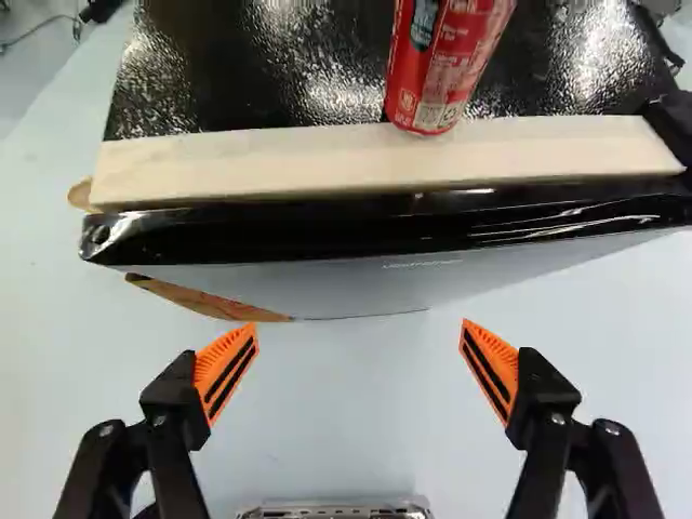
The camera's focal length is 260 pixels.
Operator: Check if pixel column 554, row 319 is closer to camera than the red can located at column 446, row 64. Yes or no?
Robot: no
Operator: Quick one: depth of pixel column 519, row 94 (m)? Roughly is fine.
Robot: 0.20 m
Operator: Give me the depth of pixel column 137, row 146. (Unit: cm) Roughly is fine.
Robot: 18 cm
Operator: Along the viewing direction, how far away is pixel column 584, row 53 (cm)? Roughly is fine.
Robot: 21 cm
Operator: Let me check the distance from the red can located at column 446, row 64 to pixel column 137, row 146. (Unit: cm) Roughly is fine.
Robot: 21 cm
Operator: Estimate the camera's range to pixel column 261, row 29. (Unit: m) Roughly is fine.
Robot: 0.21 m
